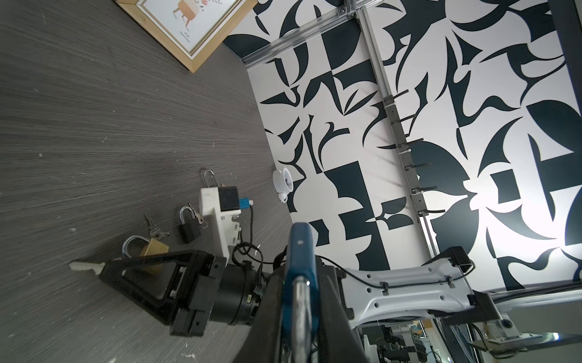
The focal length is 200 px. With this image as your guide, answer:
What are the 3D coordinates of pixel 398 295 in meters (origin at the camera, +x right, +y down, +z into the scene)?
(0.137, 0.156, 0.278)

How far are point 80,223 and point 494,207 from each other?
969mm

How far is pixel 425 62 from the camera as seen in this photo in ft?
2.204

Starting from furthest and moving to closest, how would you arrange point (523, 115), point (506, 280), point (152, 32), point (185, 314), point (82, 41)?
1. point (506, 280)
2. point (523, 115)
3. point (152, 32)
4. point (82, 41)
5. point (185, 314)

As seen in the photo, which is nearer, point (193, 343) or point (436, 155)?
point (193, 343)

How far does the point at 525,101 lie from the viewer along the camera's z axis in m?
0.616

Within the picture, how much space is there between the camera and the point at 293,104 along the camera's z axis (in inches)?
31.15

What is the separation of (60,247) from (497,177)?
975mm

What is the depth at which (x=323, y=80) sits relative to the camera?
75.7 centimetres

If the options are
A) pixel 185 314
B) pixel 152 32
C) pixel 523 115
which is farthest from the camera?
pixel 523 115

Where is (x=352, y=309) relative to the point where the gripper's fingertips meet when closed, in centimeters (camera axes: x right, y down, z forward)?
(7.3, 11.5, 17.2)

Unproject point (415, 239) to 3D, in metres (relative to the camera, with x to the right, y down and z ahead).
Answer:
(0.420, 0.219, 0.726)

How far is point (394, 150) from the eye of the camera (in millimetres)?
718

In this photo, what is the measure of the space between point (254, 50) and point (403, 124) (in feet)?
1.973

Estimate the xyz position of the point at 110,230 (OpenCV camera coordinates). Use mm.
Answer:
(-208, 59, 224)

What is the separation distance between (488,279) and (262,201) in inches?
30.99

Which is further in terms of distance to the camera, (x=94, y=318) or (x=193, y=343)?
(x=193, y=343)

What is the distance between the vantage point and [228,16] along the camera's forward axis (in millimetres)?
402

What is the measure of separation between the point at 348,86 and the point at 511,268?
0.782 m

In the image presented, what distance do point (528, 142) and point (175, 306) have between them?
952mm

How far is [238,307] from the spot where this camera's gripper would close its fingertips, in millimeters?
166

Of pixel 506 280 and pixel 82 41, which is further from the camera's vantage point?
pixel 506 280

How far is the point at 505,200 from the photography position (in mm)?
649

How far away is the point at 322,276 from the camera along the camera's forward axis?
0.280 ft

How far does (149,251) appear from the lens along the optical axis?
246mm

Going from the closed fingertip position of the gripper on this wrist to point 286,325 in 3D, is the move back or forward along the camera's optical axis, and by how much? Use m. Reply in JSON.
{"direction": "back", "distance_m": 0.022}

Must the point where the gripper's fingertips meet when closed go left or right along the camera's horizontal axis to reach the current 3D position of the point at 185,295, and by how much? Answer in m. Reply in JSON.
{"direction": "left", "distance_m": 0.109}
